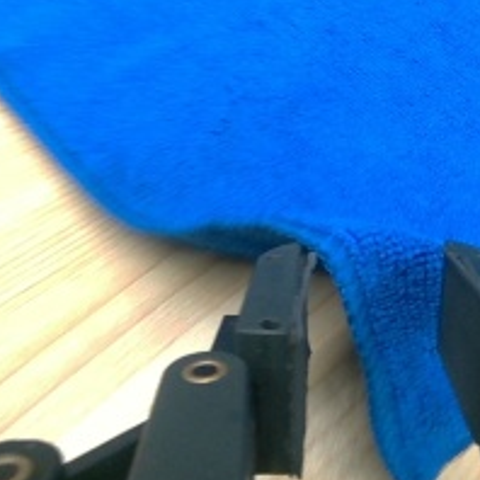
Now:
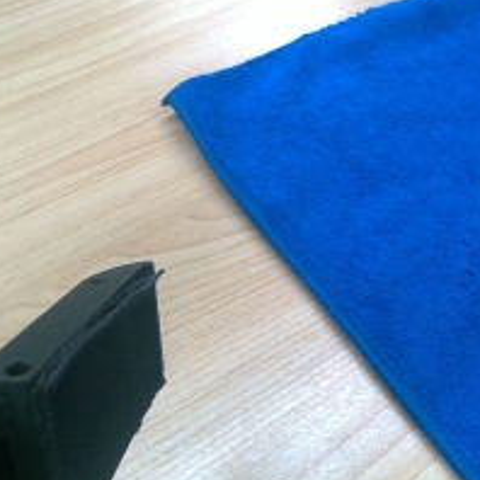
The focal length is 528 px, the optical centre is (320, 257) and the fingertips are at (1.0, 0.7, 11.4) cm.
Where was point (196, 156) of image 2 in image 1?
out of view
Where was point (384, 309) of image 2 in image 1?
[120, 154]
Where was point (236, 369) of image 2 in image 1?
out of view
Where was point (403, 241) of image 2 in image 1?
[156, 88]
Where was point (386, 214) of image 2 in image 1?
[141, 61]
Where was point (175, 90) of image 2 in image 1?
out of view
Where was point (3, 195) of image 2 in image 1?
out of view
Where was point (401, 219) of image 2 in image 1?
[157, 66]
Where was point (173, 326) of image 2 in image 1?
out of view
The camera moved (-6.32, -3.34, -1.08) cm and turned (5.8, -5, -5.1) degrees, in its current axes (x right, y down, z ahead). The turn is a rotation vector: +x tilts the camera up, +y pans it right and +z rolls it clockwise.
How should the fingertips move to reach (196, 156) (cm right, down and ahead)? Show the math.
Match in image 1: out of view, so can't triangulate
Depth ≈ 22.2 cm
Right of the camera = (x - centre x) · depth / focal length = (196 - 320) · 22.2 / 528 = -5.2 cm
Down from the camera = (y - centre y) · depth / focal length = (156 - 257) · 22.2 / 528 = -4.2 cm
From the fingertips = (right, down, depth) - fingertips = (-5.2, -4.2, 22.2) - (1.0, 0.7, 11.4) = (-6.2, -4.9, 10.8) cm
Between the fingers? no
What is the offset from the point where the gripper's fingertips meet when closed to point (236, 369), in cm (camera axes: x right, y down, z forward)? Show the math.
Match in image 1: out of view, so can't triangulate
Depth ≈ 17.3 cm
Right of the camera = (x - centre x) · depth / focal length = (236 - 320) · 17.3 / 528 = -2.8 cm
Down from the camera = (y - centre y) · depth / focal length = (369 - 257) · 17.3 / 528 = 3.7 cm
From the fingertips = (right, down, depth) - fingertips = (-2.8, 3.7, 17.3) - (1.0, 0.7, 11.4) = (-3.8, 3.0, 5.9) cm
Between the fingers? no
